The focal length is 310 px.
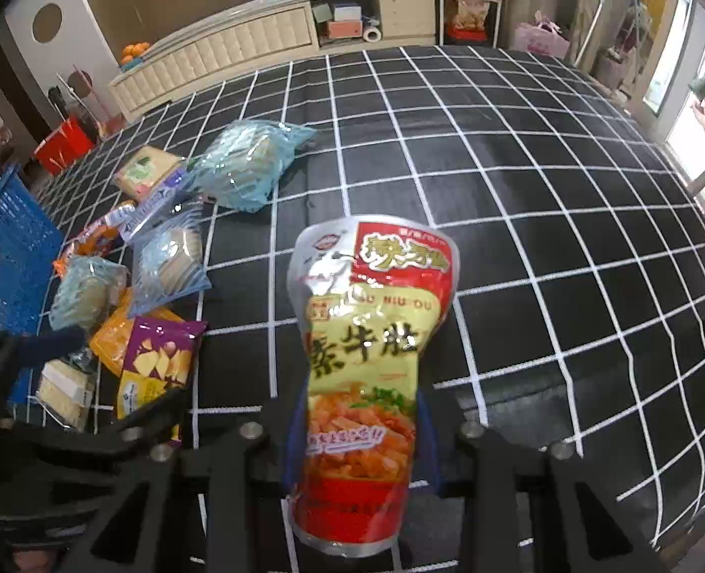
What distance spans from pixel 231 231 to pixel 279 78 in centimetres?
25.6

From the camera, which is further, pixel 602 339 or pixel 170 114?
pixel 170 114

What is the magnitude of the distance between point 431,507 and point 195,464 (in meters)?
0.108

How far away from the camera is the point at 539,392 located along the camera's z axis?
0.131m

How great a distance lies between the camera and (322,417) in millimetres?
96

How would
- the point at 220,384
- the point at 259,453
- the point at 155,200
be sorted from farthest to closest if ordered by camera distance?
the point at 155,200 > the point at 220,384 > the point at 259,453

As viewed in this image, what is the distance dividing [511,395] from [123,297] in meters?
0.266

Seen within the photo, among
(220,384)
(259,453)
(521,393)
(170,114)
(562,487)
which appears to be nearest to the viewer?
(562,487)

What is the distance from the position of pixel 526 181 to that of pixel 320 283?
0.177 metres

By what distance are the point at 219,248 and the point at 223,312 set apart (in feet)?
0.168

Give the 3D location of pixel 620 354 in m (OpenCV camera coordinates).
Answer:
(0.160, 0.040, 0.129)

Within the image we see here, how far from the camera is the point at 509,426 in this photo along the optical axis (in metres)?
0.127

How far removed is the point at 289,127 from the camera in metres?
0.217

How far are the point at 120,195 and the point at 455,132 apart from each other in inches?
13.96

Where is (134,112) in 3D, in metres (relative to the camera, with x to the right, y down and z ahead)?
(-1.237, -0.985, 1.210)

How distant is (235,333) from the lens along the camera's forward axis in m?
0.170

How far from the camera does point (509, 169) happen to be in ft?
0.663

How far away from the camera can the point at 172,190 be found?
21.7 centimetres

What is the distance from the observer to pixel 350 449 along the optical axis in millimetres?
91

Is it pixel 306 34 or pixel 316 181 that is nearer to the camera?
pixel 316 181

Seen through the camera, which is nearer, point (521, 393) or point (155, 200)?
point (521, 393)

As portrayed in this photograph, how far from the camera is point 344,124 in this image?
0.249 meters

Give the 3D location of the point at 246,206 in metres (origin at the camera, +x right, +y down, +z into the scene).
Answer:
(-0.076, -0.057, 0.207)
